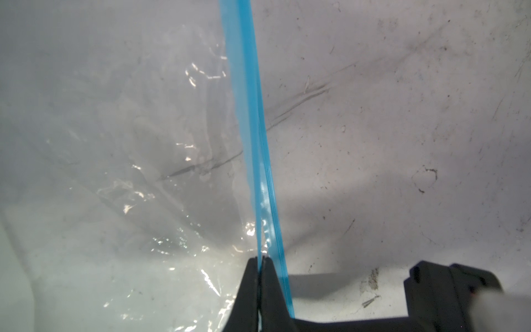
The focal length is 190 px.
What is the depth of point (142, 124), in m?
0.101
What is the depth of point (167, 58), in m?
0.099
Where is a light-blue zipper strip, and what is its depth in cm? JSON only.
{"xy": [236, 13], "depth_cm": 10.3}
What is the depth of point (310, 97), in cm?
11.9
